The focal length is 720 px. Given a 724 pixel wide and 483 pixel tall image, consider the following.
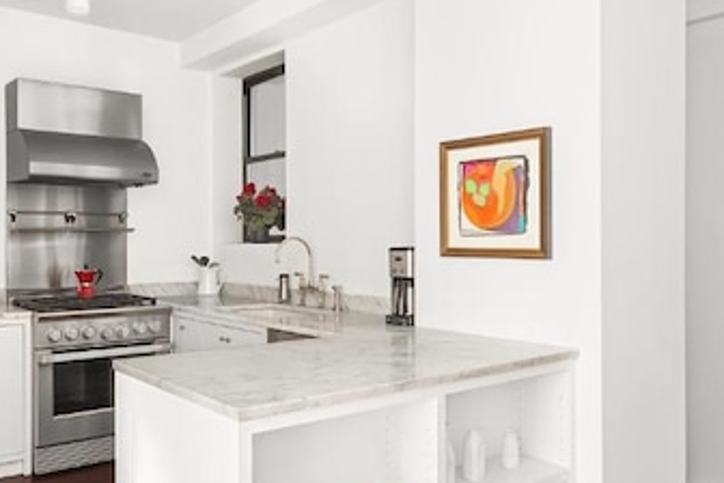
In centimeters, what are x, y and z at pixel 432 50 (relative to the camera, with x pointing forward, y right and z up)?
(315, 31, 83)

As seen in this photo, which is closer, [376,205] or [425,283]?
[425,283]

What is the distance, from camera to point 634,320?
261 cm

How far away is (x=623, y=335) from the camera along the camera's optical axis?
8.41 feet

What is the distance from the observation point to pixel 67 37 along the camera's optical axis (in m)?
4.85

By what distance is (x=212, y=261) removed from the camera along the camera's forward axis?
5349 mm

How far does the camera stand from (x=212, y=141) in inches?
214

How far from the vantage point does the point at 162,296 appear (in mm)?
5184

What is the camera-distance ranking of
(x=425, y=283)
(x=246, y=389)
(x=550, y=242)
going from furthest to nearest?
(x=425, y=283)
(x=550, y=242)
(x=246, y=389)

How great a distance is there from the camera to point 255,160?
17.8 ft

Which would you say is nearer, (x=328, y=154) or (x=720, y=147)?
(x=720, y=147)

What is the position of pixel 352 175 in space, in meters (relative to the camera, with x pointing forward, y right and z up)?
(4.25, -0.06, 0.38)

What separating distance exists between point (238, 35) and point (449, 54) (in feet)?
6.56

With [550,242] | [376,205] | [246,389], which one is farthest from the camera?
[376,205]

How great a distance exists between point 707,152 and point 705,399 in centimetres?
125

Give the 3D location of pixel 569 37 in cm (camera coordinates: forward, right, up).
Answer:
(259, 75, 73)

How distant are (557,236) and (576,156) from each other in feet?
0.97

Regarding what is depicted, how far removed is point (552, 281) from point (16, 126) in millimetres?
3423

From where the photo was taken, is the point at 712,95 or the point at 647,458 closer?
the point at 647,458

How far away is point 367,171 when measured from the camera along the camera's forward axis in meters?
4.14

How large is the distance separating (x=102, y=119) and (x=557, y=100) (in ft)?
10.5

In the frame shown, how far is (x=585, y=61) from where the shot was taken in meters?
2.53

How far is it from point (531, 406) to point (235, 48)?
3.19 metres
